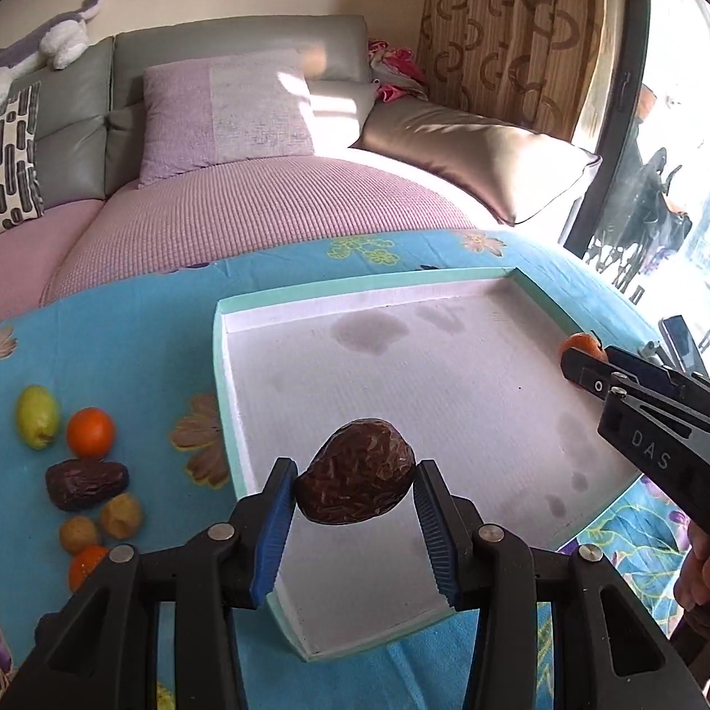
The estimated width of the dark wrinkled fruit seen at column 360, row 476 is 4.2 cm.
The dark wrinkled fruit seen at column 360, row 476 sits 11.0 cm from the camera.
